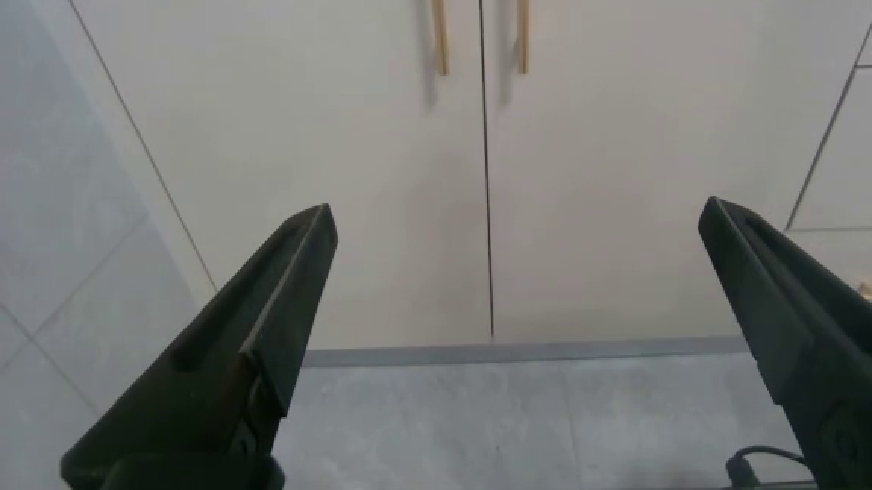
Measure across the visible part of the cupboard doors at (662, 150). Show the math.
True size ≈ 40.0 cm
Edges: (489, 150), (816, 150)
Size in the image = 816 - 489 = 327 px
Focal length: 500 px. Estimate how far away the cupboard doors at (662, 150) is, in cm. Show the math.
Distance = focal length · true size / size in the image = 500 · 40.0 / 327 = 61.2 cm
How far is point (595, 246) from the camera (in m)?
0.69
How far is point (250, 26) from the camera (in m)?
0.50
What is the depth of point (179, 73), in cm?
52.8
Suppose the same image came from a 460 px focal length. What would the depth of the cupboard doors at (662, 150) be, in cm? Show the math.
Distance = focal length · true size / size in the image = 460 · 40.0 / 327 = 56.3 cm
